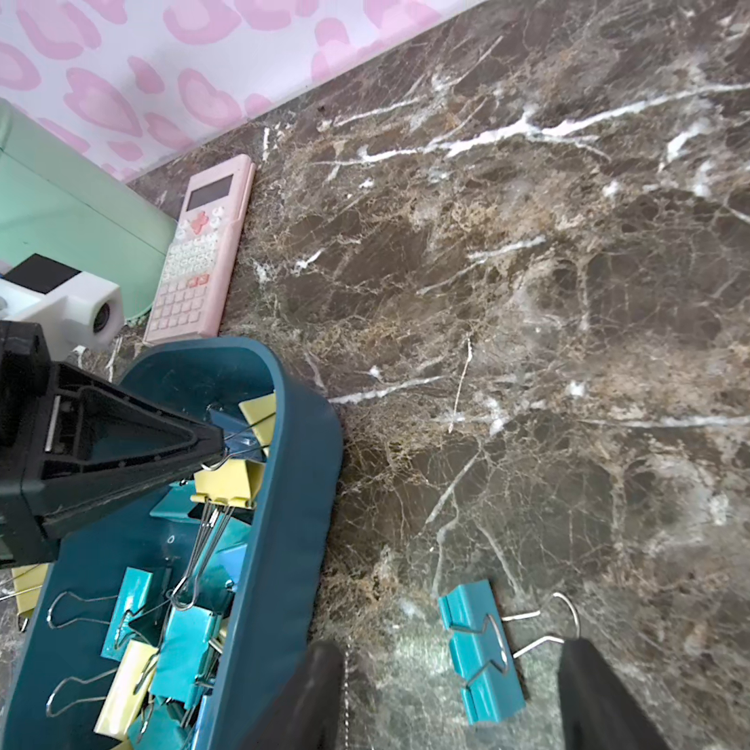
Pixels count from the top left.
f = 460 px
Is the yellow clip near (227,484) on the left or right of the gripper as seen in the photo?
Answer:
Left.
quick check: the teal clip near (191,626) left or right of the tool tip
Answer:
Left.
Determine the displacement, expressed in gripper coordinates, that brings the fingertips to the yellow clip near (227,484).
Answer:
13.3 cm to the left, then 7.6 cm down, then 16.8 cm forward.
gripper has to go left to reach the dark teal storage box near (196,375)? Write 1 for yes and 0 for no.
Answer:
1
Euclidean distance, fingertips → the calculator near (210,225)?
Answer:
41.3 cm.
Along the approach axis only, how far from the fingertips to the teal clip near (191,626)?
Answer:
11.3 cm.
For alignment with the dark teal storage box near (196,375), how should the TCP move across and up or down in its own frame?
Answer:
16.5 cm to the left, then 2.9 cm down.
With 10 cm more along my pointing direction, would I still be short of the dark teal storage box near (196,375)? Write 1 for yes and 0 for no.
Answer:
1
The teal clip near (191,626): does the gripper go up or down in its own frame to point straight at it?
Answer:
Down.
